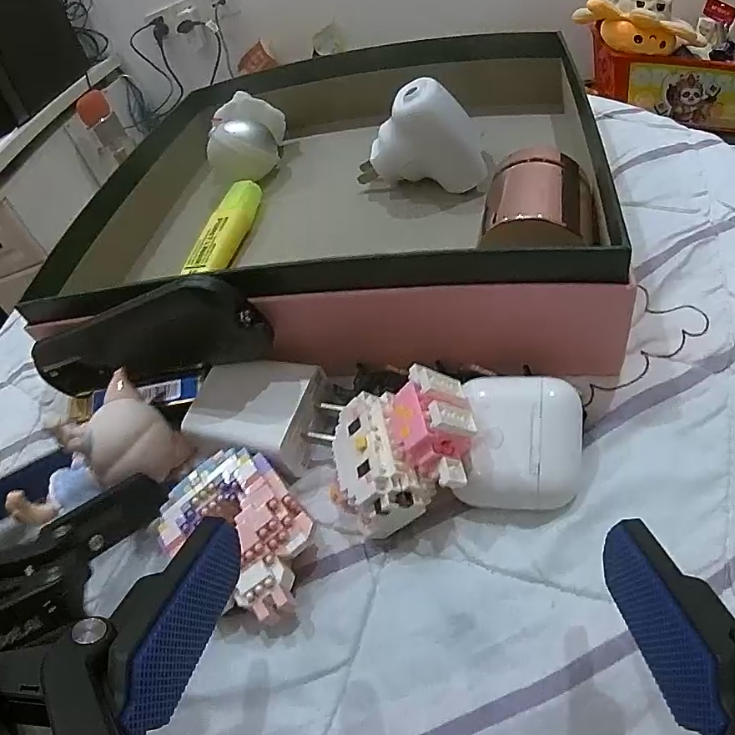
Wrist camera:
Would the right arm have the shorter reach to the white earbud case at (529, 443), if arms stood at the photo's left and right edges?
yes
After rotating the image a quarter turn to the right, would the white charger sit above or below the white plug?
above
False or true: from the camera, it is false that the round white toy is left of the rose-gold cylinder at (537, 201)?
false
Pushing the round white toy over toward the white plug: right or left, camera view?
right
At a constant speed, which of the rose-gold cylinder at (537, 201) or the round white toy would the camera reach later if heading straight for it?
the round white toy
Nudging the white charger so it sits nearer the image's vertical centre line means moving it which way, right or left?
right
